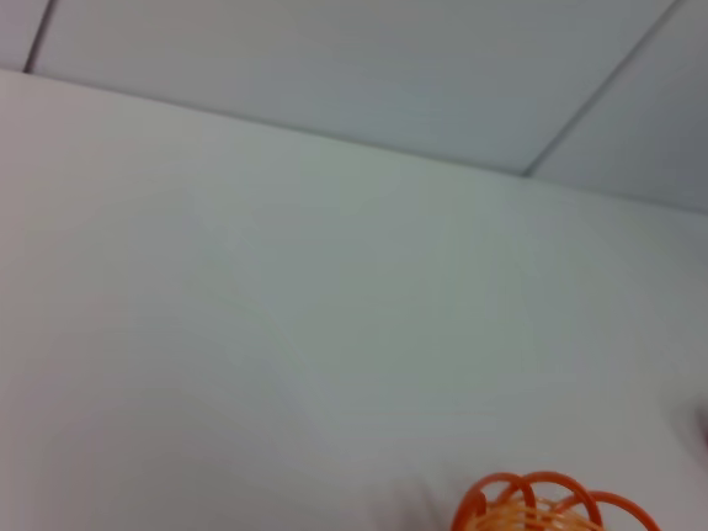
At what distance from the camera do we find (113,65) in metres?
0.350

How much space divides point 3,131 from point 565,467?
0.277m

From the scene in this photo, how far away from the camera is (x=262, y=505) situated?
235mm

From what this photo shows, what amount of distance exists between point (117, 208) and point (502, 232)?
10.47 inches

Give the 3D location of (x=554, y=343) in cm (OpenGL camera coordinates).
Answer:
(11.0, -4.3, -41.6)

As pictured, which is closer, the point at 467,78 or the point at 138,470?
the point at 138,470

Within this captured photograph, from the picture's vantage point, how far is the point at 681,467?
39.2cm

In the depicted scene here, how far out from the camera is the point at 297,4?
0.368 meters

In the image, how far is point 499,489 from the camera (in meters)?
0.298

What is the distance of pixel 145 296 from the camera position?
274 millimetres

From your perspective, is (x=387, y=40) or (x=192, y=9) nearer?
(x=192, y=9)

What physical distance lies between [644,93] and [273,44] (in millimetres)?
311

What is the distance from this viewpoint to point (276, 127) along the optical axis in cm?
42.3

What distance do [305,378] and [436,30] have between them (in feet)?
0.746

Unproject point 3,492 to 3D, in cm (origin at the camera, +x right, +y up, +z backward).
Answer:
(-9.2, -6.0, -19.6)

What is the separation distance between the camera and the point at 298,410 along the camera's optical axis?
273 mm

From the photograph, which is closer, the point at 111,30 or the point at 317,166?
the point at 111,30

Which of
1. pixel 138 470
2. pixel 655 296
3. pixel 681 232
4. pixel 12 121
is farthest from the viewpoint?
pixel 681 232

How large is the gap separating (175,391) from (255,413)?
2.9cm

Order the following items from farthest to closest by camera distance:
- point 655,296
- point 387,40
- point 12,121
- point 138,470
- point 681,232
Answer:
point 681,232, point 655,296, point 387,40, point 12,121, point 138,470

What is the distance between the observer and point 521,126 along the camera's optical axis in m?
0.527

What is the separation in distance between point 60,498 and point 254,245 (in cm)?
15.2

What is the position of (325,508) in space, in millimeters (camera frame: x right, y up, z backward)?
(-9, -81, -248)
